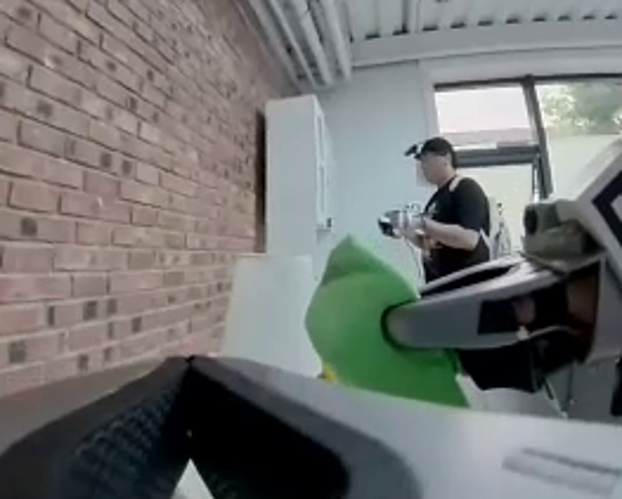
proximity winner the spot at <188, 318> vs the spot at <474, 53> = the spot at <188, 318>
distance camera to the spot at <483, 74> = 3.36 m
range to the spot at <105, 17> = 0.66 m
